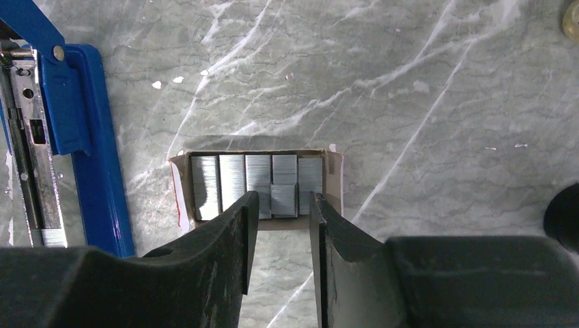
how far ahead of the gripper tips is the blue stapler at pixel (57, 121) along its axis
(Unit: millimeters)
9 mm
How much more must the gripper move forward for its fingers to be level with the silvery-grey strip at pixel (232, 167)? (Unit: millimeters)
13 mm
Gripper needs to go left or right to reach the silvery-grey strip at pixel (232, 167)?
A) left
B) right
A) left
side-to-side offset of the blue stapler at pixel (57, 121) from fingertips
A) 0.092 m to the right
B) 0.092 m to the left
B) 0.092 m to the left
